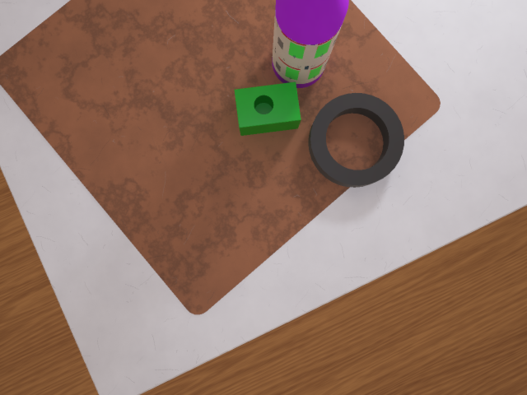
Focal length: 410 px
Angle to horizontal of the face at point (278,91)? 0°
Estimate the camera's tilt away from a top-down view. 4°
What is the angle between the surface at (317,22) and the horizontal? 63°
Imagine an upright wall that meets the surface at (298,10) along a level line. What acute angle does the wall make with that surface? 27°
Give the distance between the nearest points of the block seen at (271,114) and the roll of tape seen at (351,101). 15 mm
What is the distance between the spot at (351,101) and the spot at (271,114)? 101 mm
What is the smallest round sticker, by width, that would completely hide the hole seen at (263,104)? 23 mm
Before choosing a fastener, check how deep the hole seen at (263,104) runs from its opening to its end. 29 mm
